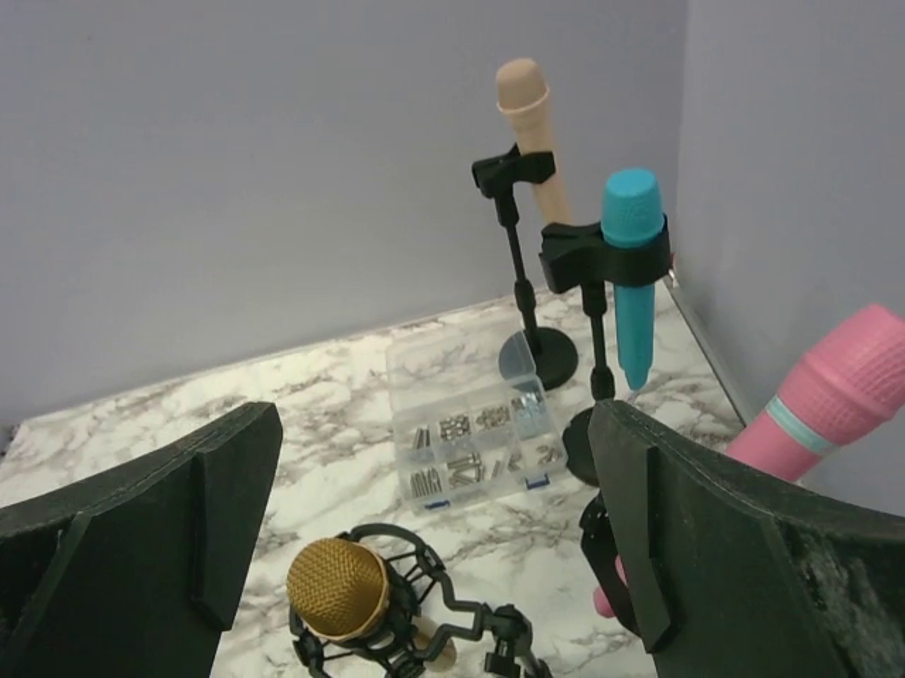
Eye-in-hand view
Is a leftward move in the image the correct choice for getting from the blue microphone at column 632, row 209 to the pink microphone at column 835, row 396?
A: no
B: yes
A
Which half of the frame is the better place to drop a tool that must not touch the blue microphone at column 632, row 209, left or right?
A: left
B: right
A
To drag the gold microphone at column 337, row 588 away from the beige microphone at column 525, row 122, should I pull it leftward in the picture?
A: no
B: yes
B
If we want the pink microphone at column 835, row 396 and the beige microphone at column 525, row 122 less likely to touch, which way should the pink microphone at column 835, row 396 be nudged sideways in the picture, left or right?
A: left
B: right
B
